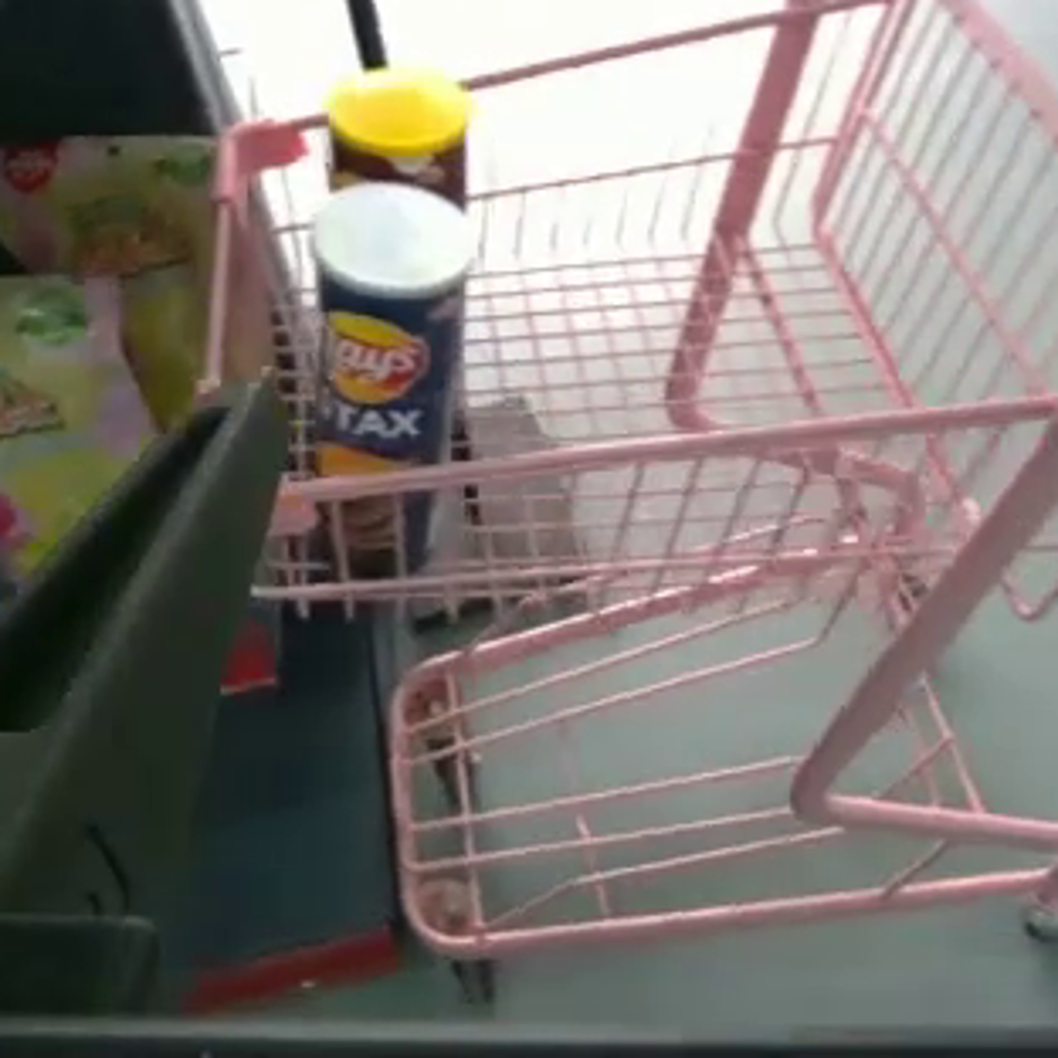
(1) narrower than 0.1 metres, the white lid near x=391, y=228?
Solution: Yes
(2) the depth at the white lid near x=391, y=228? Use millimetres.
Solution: 451 millimetres
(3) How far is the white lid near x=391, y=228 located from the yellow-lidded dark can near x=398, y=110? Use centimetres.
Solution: 9.2 centimetres
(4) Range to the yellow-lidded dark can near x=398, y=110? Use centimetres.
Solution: 51.3 centimetres
